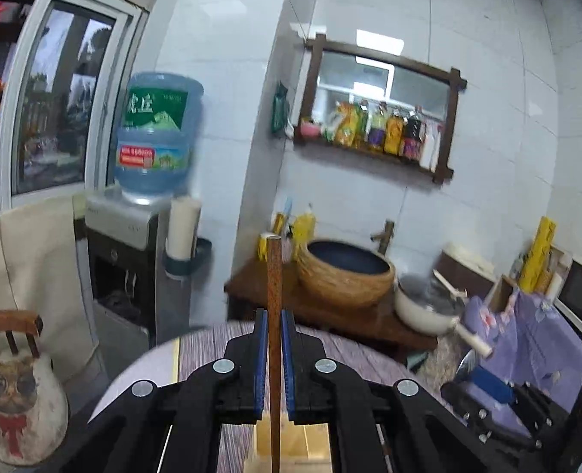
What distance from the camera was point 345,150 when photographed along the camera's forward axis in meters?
1.137

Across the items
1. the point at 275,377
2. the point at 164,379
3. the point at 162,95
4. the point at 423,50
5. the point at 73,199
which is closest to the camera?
the point at 275,377

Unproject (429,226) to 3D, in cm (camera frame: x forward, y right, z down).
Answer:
(112.6, 65.2, -5.2)

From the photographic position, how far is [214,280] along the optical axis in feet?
3.199

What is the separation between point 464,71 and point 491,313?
110.1 cm

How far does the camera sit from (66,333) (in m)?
0.671

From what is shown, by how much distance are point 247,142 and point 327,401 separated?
848 millimetres

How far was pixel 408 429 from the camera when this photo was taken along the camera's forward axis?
0.050 meters

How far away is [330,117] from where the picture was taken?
1.056m

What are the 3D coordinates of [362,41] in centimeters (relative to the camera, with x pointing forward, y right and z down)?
(97.6, 35.4, -92.8)

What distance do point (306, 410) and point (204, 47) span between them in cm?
107.0

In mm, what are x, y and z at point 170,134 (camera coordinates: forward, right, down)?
(673, -344, -303)

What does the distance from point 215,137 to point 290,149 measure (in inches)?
17.31

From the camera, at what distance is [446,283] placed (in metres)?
0.828

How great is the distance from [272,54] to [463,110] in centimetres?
90.4

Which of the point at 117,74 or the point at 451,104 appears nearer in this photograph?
the point at 117,74

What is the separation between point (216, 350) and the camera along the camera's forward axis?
1.842 feet

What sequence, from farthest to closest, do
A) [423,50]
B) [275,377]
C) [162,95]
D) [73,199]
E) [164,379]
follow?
[423,50] > [73,199] > [162,95] > [164,379] > [275,377]

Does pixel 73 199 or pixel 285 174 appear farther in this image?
pixel 285 174

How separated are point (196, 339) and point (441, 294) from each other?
82.4 centimetres

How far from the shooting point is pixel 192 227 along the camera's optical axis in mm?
719

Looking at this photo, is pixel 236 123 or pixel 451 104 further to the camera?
pixel 451 104

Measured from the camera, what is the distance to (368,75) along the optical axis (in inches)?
40.13
